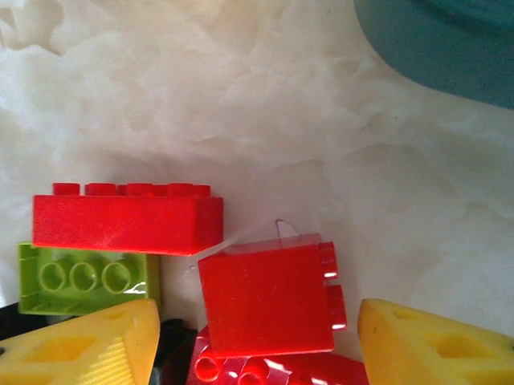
Is the separation between the green lego at (63, 281) and the tool tip below 6 cm? True or false?
false
